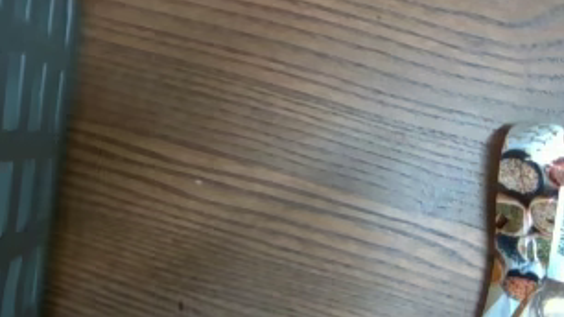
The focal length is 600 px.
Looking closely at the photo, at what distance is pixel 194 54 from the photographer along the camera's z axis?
294 millimetres

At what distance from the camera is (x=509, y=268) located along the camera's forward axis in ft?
0.887

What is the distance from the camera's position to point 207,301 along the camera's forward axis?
0.966ft

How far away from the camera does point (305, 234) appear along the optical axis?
0.957ft

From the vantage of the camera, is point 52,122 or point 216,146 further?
point 216,146

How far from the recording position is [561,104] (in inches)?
11.27

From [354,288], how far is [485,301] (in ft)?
0.205

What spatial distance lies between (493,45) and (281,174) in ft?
0.391

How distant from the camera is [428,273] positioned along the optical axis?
0.289m

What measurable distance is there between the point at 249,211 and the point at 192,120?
0.052m

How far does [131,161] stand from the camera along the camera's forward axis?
0.296m

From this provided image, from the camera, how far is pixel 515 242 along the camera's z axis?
0.268 m

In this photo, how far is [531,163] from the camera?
26.6 centimetres

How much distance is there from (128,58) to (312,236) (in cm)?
12.7

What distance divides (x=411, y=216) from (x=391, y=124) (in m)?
0.045

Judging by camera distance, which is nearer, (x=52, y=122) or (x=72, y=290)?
(x=52, y=122)

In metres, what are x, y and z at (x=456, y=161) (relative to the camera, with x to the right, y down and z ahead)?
(0.083, 0.001, 0.288)

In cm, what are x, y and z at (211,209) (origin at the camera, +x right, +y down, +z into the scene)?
(-3.5, 2.5, 29.4)

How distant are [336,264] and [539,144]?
0.354ft

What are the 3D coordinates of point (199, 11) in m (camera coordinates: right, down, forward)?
(-0.040, -0.072, 0.294)
